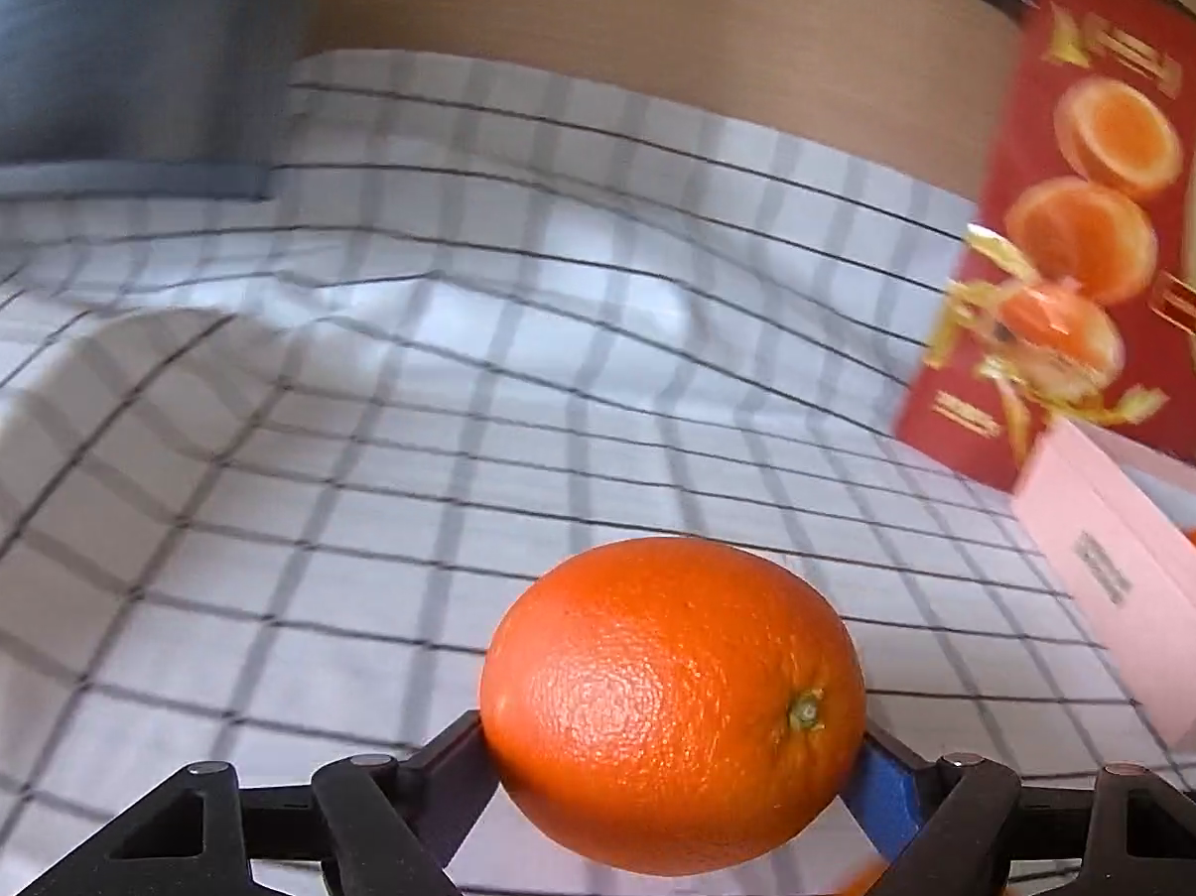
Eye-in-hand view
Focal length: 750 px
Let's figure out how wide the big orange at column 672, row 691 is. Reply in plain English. The big orange at column 672, row 691: about 6.4 centimeters.
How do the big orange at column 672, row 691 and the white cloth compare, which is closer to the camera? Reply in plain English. The big orange, I think.
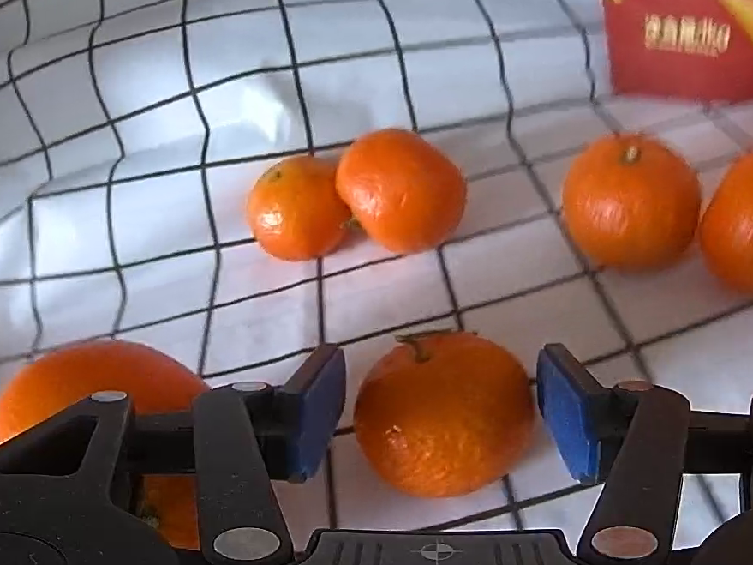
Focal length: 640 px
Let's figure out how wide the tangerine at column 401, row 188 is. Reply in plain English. The tangerine at column 401, row 188: about 4.8 centimeters.
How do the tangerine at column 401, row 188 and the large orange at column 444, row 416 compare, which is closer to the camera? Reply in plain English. The large orange, I think.
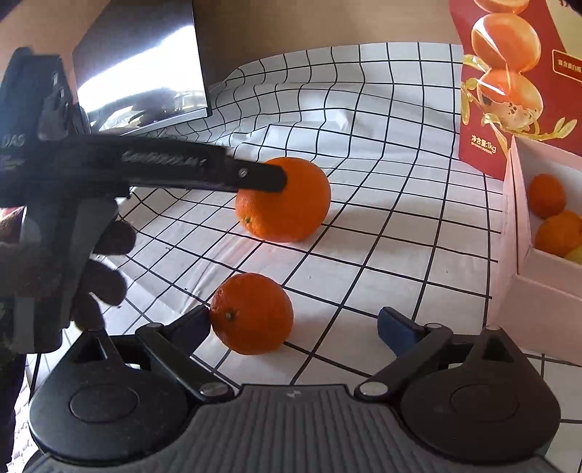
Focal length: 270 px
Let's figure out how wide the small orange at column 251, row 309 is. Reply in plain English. The small orange at column 251, row 309: about 4.0 centimeters.
